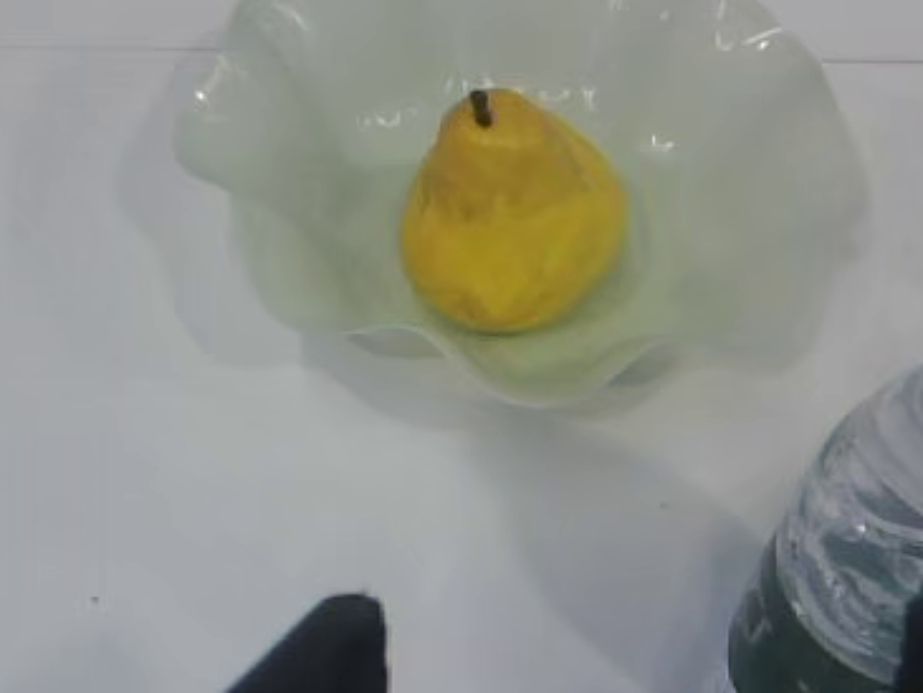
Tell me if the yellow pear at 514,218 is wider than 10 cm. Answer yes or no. No
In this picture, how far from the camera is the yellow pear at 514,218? About 37.0 cm
